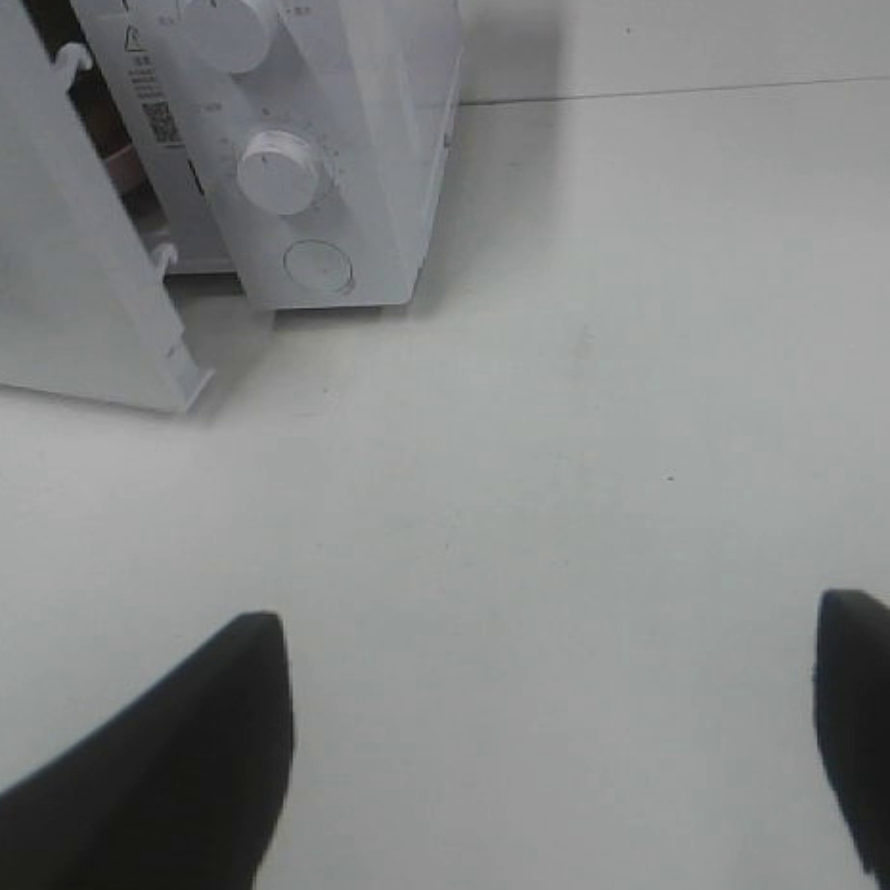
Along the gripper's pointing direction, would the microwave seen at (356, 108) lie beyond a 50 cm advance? No
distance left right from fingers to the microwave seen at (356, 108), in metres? Left 0.079 m
